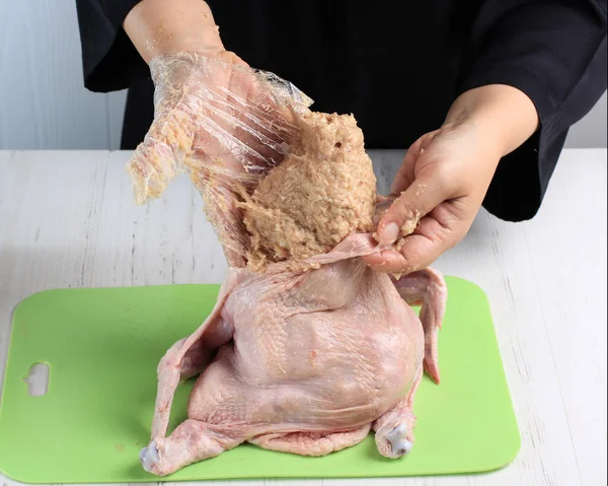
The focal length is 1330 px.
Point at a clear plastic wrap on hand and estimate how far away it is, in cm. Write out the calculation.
Position in the image: (215, 133)
Endpoints: (229, 52), (229, 263)
Size in pixels = 263 - 52 = 211 px
Actual size ≈ 15.0 cm
Depth = focal length * actual size / size in pixels = 1330 * 15.0 / 211 = 94.5 cm
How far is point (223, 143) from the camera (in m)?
0.944
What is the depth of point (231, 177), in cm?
95.8
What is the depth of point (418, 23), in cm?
118.2
